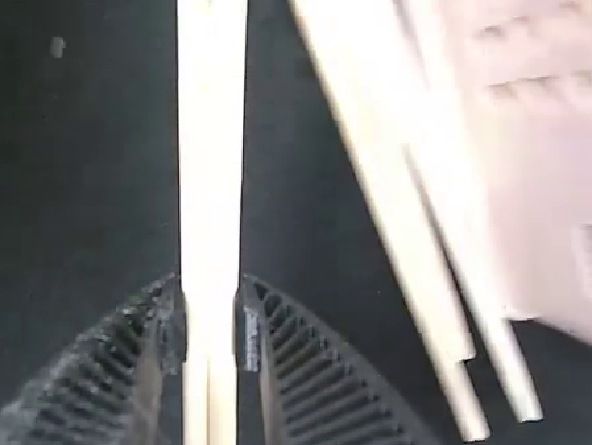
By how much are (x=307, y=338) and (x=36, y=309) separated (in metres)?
0.107

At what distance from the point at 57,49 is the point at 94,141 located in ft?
0.095

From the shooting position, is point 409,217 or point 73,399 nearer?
point 73,399

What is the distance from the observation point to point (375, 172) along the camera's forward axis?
0.666 feet

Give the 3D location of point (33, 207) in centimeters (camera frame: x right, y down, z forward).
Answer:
(-8.0, -0.4, 17.8)

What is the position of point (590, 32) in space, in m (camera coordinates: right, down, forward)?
(0.063, -0.041, 0.134)

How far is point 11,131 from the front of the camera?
0.569 feet

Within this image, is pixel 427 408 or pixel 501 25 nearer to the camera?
pixel 501 25

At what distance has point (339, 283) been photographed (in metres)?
0.207

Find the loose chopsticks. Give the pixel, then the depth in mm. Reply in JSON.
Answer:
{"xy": [385, 176], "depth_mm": 204}

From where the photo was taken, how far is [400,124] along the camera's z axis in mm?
200

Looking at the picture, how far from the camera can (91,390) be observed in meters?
0.094

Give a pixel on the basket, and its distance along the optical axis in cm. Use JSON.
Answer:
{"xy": [543, 110], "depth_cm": 15.6}

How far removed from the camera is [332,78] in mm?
192

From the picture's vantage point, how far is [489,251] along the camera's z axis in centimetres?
21.0

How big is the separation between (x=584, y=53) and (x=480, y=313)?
0.109 metres

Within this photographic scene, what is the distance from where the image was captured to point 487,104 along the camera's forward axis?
0.177m

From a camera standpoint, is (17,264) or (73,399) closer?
(73,399)

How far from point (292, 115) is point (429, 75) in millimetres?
45
